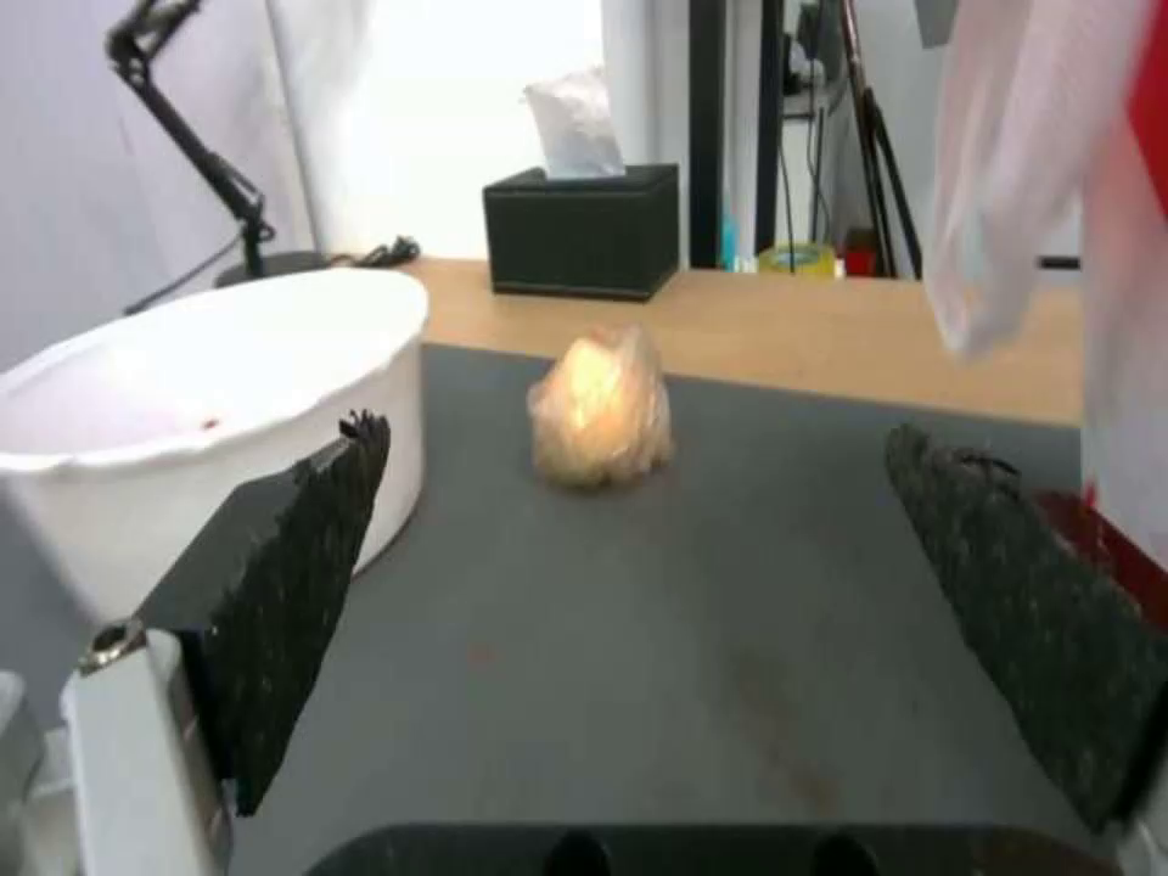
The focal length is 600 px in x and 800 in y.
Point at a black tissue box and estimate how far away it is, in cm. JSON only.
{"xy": [582, 239], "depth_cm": 65.2}
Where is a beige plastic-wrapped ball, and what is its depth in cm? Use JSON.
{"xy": [597, 409], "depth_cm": 34.6}
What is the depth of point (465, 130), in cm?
81.5
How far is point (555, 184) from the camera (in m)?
0.655
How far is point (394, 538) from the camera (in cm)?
35.5
